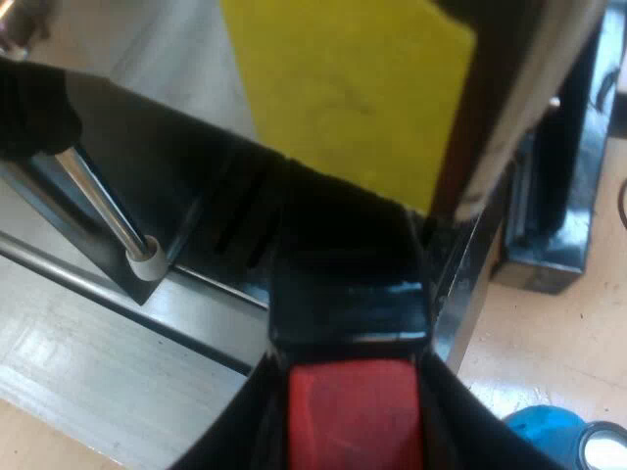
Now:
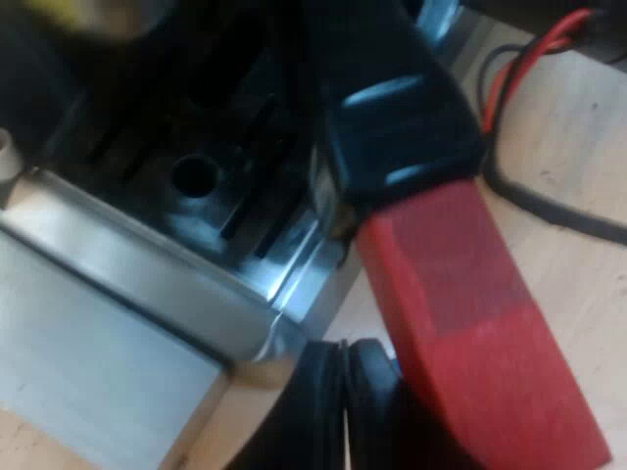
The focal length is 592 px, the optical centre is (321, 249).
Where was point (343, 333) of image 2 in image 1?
hidden
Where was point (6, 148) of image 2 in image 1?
[157, 253]
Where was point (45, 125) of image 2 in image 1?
[177, 224]
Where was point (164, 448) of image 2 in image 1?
out of view
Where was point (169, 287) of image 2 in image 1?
hidden
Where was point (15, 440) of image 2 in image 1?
out of view
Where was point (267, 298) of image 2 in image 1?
hidden
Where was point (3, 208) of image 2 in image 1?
[145, 303]
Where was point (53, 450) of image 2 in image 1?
out of view
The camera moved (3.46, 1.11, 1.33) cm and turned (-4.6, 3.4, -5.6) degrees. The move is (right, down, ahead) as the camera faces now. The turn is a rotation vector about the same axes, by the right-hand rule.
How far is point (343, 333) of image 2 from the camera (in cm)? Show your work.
In image 1: hidden, so can't triangulate
Estimated depth ≈ 28.5 cm
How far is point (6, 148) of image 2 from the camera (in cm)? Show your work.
In image 1: (157, 253)
Lens distortion: small
Without the rotation = (157, 253) rotated by (4.6, -3.4, 5.6) degrees = (121, 187)
Shift in x = 121 - 6 = 115 px
Pixels from centre = 121 - 321 = -200 px
Depth = (focal length · move right - pixels from centre · move ahead) / shift = (592 · 3.46 - (-200) · 1.33) / 115 = (2048.32 - (-266)) / 115 = 2314.32 / 115 = 20.1 cm
